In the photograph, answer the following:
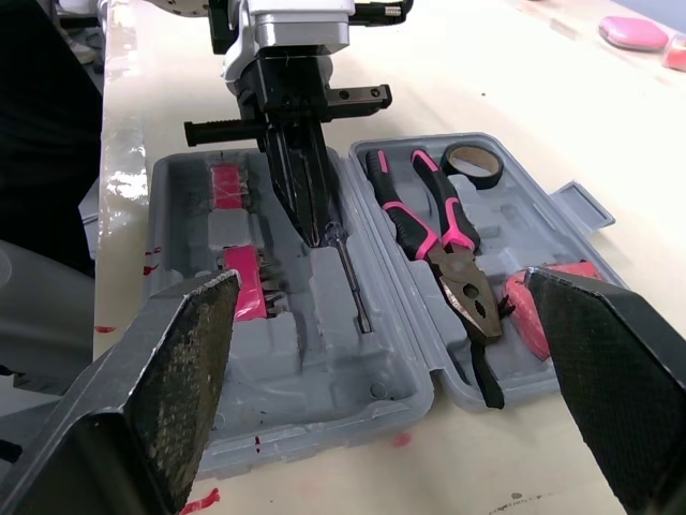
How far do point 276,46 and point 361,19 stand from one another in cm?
4.5

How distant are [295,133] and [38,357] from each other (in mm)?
355

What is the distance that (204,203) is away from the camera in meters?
0.262

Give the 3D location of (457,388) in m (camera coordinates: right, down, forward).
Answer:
(0.050, 0.059, 0.187)

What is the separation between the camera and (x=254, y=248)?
0.231 m

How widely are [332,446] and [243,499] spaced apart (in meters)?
0.039

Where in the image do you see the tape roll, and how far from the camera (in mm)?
(472,163), 311 mm

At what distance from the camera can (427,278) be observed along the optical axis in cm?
22.8

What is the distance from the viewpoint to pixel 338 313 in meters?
0.211

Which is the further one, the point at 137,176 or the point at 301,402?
the point at 137,176

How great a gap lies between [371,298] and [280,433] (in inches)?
3.22

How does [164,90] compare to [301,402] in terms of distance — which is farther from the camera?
[164,90]

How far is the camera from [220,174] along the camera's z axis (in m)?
0.276

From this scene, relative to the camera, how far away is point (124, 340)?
63mm

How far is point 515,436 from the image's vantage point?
184 mm

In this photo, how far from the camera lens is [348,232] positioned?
252mm

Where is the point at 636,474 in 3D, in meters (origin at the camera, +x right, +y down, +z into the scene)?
(0.046, 0.034, 0.065)

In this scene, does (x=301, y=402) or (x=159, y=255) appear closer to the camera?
(x=301, y=402)
